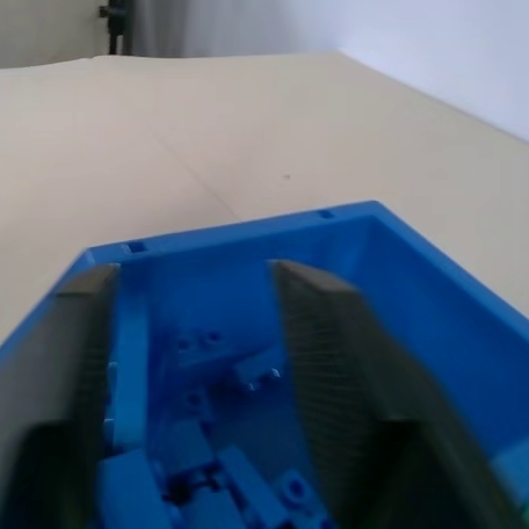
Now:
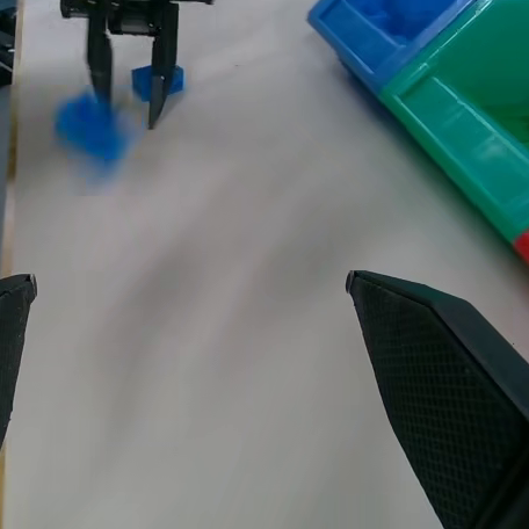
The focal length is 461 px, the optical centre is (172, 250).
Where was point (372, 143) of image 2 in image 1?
out of view
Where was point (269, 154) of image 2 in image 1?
out of view
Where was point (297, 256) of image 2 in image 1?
out of view
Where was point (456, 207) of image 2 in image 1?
out of view
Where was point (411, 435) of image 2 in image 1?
on the gripper
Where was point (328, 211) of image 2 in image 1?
out of view
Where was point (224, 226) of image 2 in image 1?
out of view
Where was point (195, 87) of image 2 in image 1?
out of view
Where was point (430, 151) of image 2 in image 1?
out of view
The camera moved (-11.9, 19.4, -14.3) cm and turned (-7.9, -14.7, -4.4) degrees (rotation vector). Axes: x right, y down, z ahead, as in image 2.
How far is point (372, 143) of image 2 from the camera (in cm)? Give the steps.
Match in image 1: out of view, so can't triangulate
Estimated depth ≈ 28.1 cm
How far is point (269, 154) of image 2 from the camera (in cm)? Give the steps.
Match in image 1: out of view, so can't triangulate
Estimated depth ≈ 27.6 cm
